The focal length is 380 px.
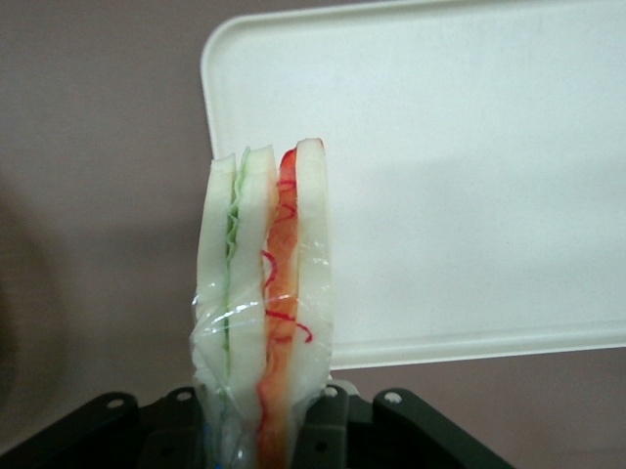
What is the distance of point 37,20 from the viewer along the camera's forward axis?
0.27 meters

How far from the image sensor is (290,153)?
5.60 inches

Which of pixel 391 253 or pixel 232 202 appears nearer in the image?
pixel 232 202

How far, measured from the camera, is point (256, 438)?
0.10m

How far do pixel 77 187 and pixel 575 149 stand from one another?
0.38m

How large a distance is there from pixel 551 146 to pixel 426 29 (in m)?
0.12

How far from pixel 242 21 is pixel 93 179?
16.3cm

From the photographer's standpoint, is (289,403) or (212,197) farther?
(212,197)

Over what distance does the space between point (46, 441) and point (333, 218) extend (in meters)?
0.23

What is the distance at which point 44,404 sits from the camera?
342 millimetres

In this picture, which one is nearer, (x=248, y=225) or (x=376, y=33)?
(x=248, y=225)

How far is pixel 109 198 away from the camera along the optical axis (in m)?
0.30

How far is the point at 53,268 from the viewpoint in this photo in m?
0.31

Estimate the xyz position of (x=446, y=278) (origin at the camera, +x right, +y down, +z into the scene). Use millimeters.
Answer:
(105, 32, 305)

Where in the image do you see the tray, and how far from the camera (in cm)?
(469, 177), 28.5 cm

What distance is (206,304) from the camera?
0.11m

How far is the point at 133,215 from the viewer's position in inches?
11.76

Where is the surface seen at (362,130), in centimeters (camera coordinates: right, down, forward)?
(3.4, -8.0, 27.8)
